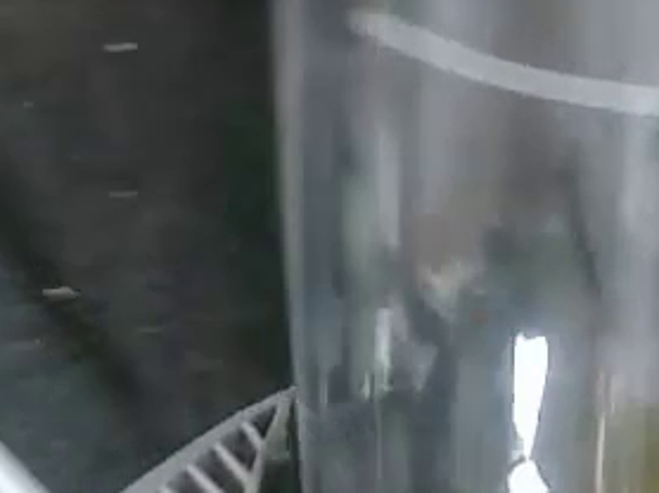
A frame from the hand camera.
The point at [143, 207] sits 0.130 m from the camera.
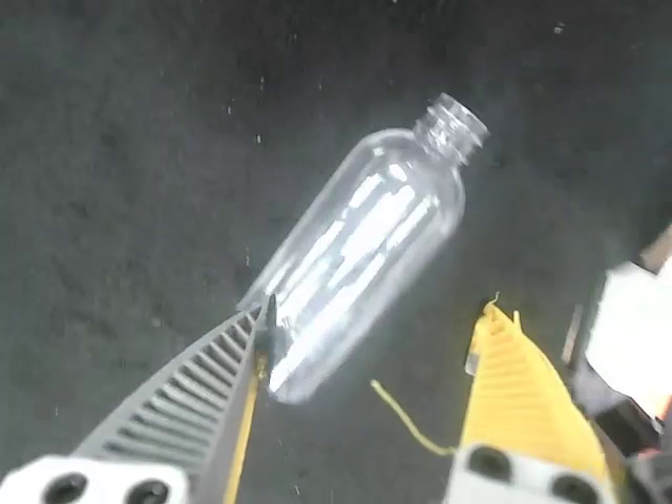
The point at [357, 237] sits 0.181 m from the camera.
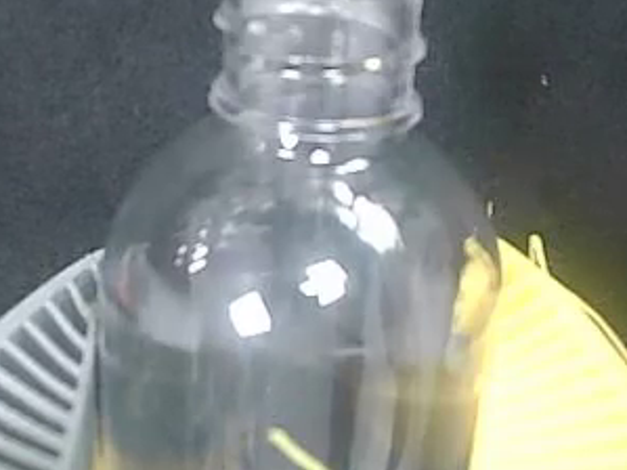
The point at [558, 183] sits 0.147 m from the camera.
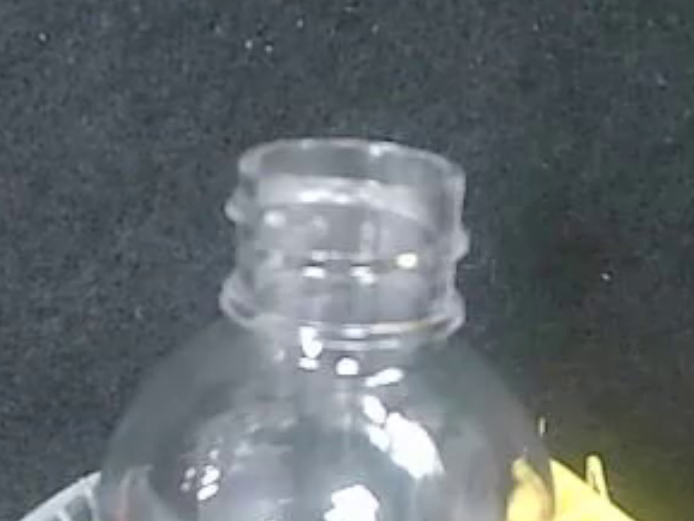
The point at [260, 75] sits 0.144 m from the camera.
